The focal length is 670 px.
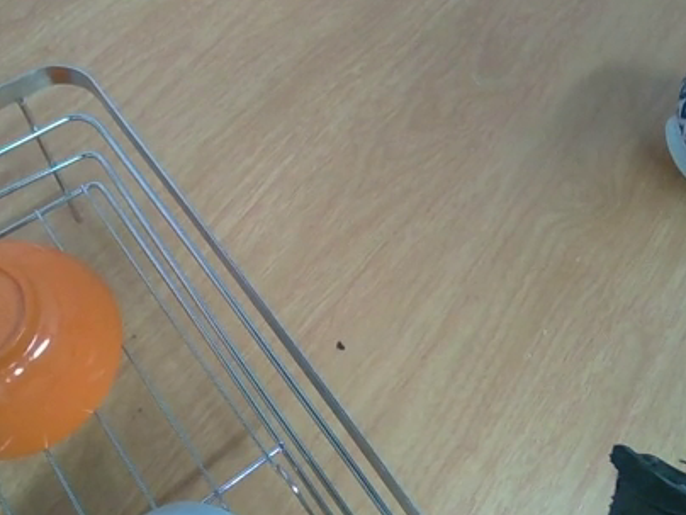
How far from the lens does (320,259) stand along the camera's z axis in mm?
417

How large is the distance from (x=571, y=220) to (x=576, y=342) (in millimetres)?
85

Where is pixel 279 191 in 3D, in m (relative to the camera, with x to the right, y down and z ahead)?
(-0.042, -0.043, 0.433)

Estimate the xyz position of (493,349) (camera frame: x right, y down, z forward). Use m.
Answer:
(0.089, 0.055, 0.409)

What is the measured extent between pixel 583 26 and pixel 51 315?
1.466 feet

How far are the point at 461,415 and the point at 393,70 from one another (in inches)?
9.80

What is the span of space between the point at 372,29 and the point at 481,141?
0.395 feet

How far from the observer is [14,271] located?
302mm

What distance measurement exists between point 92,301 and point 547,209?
29.7 centimetres

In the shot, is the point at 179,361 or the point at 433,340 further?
the point at 433,340

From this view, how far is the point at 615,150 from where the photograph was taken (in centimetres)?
48.5

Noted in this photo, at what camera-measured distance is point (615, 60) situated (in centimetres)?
52.2

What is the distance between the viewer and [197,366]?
37.7 cm

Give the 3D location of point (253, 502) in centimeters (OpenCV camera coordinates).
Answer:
(-4.8, 13.1, 35.2)

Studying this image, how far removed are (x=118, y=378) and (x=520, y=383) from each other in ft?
0.769

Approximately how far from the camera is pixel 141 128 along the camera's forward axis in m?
0.438

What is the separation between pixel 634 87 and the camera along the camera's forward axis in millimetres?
513

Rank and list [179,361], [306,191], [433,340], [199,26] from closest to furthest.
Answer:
1. [179,361]
2. [433,340]
3. [306,191]
4. [199,26]

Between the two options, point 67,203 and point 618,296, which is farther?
point 618,296

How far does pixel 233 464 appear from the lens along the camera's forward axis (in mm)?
358

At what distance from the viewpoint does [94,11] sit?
0.473m

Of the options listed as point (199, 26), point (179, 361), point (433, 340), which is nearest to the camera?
point (179, 361)

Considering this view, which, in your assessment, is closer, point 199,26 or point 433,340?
point 433,340
